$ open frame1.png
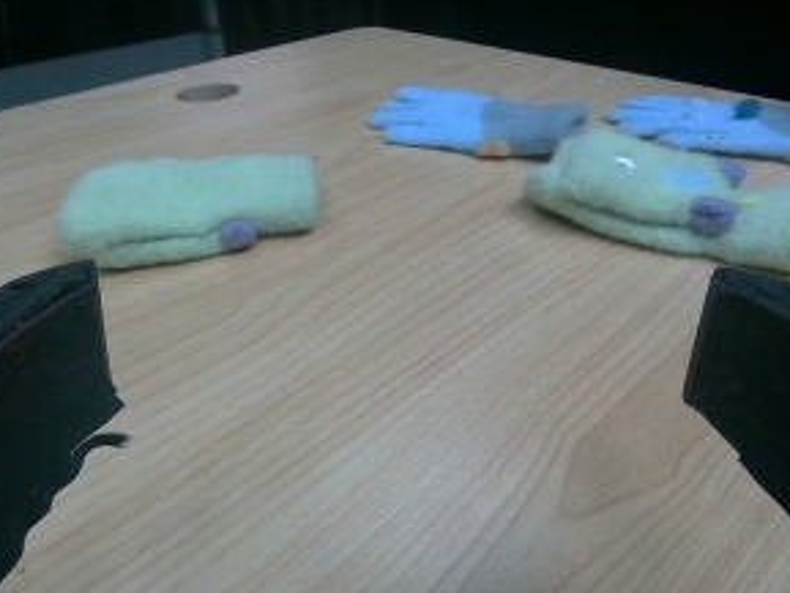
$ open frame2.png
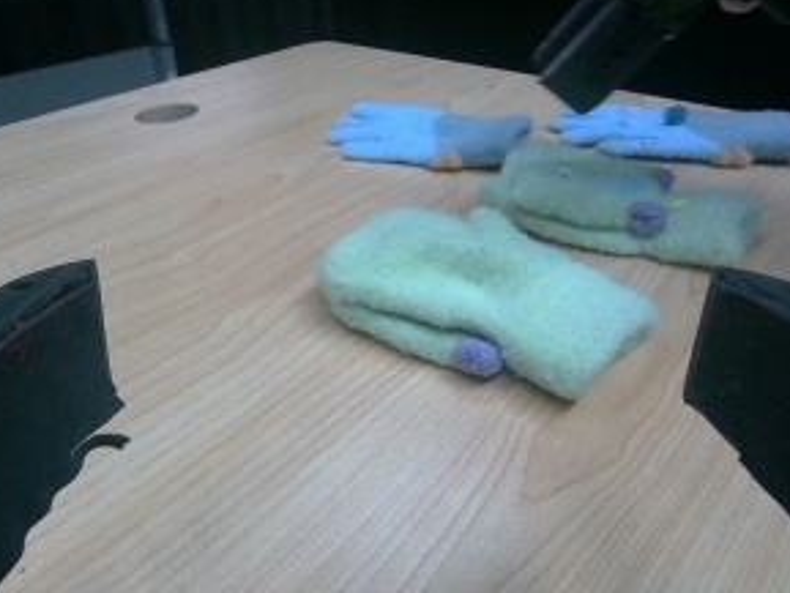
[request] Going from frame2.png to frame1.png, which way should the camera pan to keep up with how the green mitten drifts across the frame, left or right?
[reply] left
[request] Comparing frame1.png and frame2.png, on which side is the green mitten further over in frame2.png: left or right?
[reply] right
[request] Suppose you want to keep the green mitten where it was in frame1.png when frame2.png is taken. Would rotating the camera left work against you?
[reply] yes
